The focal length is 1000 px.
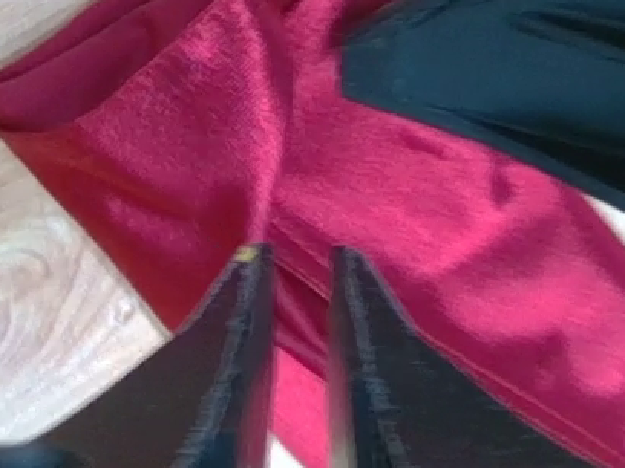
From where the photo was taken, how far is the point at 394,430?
0.083 m

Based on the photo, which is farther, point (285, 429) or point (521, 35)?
point (285, 429)

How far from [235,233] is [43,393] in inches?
2.19

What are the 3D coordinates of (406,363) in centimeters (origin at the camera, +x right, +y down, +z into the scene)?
(0.9, 1.3, 10.0)

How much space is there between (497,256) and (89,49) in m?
0.103

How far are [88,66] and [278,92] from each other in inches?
1.36

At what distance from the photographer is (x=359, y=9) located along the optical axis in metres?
0.189

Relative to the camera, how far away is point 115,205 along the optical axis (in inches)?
7.25

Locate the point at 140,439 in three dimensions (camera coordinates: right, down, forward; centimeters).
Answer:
(-1.4, 1.6, 8.1)

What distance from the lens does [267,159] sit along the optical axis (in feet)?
0.602

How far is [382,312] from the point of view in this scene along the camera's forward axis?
0.116 metres

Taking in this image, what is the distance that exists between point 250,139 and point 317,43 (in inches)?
0.97

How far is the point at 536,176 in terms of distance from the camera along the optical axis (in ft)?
0.734

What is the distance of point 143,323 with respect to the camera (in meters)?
0.210

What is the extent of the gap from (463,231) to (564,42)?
0.078 m

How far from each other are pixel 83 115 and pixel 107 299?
47 millimetres

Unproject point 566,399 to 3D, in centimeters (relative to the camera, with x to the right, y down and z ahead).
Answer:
(6.0, 3.9, 24.2)

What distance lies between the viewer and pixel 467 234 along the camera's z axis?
22.2cm

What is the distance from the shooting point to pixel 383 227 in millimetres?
216
